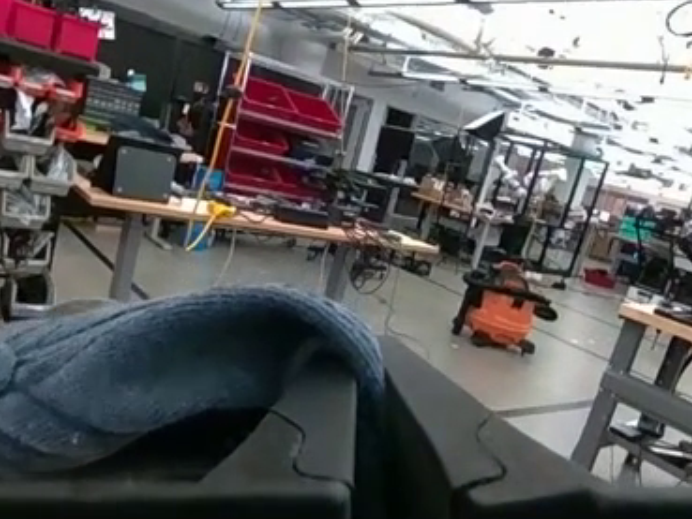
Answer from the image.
| the surface at (201, 49) rearward offset from the surface at (649, 341) (feet) | 6.3 |
| the surface at (651, 323) depth estimate (feet) | 7.7 |
| the surface at (563, 377) camera distance (feet) | 13.4 |
